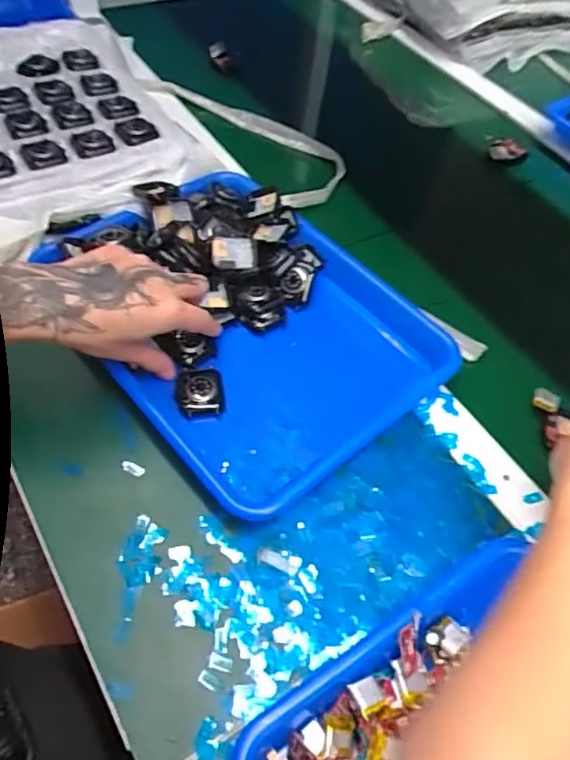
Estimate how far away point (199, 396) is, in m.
0.493
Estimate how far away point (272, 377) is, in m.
0.512
